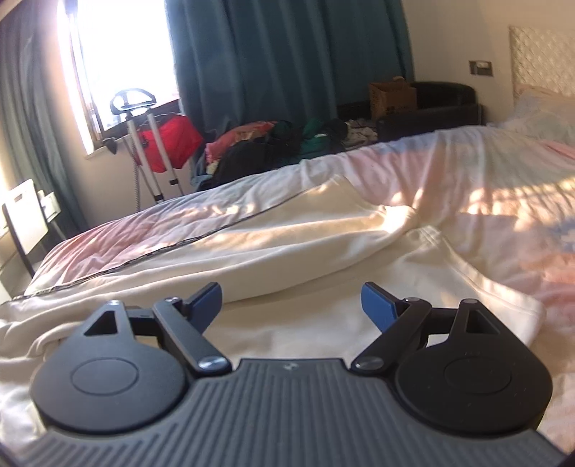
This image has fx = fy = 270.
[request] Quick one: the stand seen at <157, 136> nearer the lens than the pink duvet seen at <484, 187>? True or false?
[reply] false
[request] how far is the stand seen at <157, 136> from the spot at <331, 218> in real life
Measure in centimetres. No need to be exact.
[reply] 110 cm
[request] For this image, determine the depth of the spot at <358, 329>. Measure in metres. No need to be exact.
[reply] 0.26 m
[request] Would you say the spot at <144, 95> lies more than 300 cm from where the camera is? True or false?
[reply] false
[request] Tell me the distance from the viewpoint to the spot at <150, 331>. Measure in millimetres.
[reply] 81 mm
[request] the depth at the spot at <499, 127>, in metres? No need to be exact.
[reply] 0.68 m
